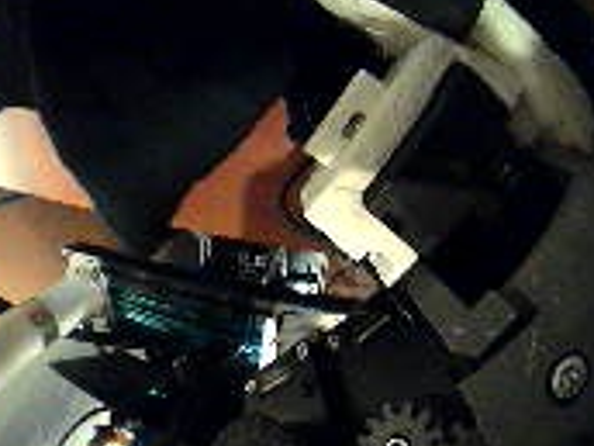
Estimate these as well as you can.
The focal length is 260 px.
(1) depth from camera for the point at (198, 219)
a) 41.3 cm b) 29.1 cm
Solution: b) 29.1 cm
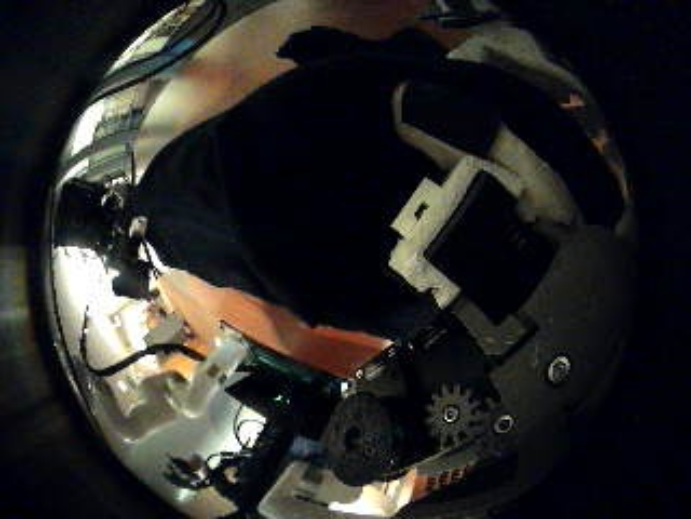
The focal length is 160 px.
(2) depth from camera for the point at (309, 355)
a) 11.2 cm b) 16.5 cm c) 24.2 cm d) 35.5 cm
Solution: c) 24.2 cm
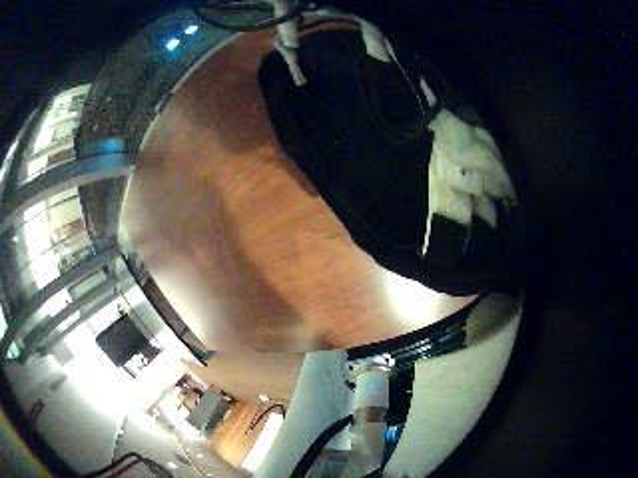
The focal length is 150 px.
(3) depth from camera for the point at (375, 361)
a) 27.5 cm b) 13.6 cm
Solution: a) 27.5 cm
